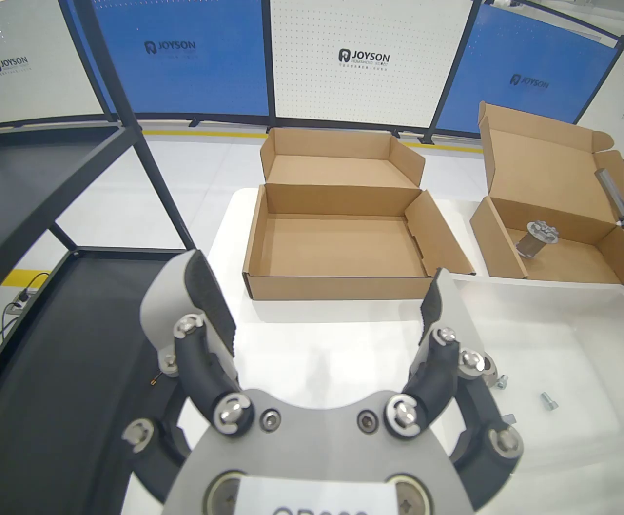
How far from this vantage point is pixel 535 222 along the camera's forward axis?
0.428m

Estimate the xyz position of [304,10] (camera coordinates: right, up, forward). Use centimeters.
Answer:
(-3.7, 149.5, 130.8)

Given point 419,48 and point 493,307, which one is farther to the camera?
point 419,48

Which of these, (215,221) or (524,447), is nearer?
(524,447)

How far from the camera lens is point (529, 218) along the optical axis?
464 millimetres

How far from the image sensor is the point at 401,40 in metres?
1.412

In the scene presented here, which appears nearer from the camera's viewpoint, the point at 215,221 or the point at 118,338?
the point at 118,338

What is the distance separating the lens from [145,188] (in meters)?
1.494

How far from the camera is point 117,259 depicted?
2.138 ft

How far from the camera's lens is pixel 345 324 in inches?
13.24

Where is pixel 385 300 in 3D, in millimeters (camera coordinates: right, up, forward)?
(118, -65, 367)

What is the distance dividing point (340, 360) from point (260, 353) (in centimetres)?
10.5

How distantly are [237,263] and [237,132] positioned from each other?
1937mm

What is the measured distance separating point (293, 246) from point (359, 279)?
0.483 ft

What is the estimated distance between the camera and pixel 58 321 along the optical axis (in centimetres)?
50.3

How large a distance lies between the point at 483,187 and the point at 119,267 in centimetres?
210.9

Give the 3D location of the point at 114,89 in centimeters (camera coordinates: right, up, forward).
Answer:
(-32.9, 28.3, 36.0)

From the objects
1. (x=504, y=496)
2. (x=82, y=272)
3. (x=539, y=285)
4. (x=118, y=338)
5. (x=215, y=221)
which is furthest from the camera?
(x=215, y=221)

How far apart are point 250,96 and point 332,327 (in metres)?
1.918

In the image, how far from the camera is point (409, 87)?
1602mm

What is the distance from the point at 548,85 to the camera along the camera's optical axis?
1.552 meters

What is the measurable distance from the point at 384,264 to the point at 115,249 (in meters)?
0.751

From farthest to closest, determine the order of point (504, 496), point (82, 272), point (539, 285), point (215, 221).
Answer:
point (215, 221)
point (82, 272)
point (539, 285)
point (504, 496)
